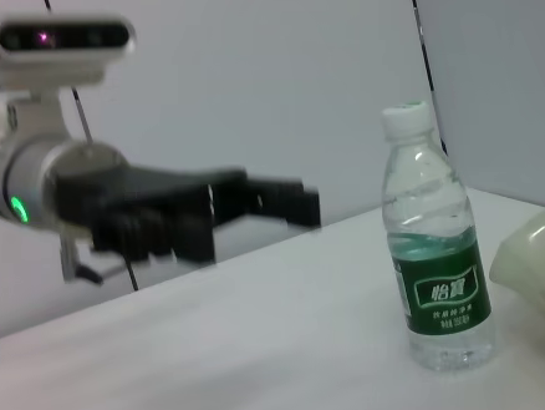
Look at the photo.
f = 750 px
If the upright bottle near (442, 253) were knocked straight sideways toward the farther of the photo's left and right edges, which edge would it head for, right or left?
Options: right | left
left
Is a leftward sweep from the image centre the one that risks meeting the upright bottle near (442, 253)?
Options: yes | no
no
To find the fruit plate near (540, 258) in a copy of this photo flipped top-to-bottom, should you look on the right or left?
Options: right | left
right
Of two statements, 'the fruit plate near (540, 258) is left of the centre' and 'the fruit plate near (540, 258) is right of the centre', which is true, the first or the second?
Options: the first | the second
the second
